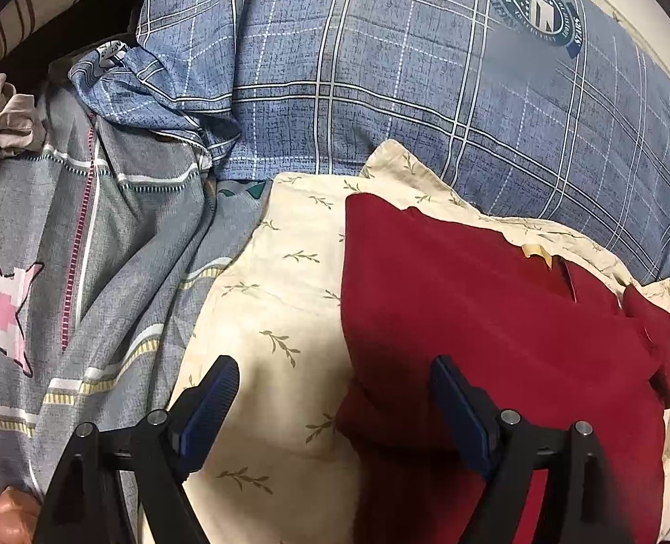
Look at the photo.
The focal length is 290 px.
Input: How far is the spot at (210, 472) from me, looking through this camera (cm)? Number only.
Output: 10
Input: In three-dimensional space, how far apart are the spot at (215, 355) and the spot at (252, 144) (cm)? Number only.
Output: 25
Input: Give the range difference of the spot at (245, 121) relative to the spot at (422, 54). In cm, please. Number only.
Output: 6
